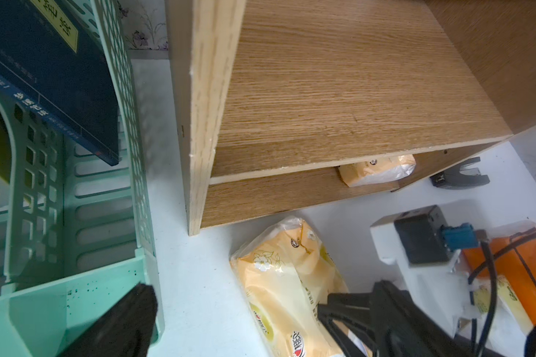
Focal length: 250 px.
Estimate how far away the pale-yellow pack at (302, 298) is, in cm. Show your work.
Actual span: about 10.2 cm
Opposite edges: (256, 322), (342, 278)
Span in pixels = sqrt((342 - 256)^2 + (322 - 278)^2) = 97 px
Depth = focal length * actual span / span in pixels = 250 * 10.2 / 97 = 26.3 cm
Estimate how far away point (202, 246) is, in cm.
28.9
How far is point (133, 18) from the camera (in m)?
0.36
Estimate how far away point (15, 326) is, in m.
0.16
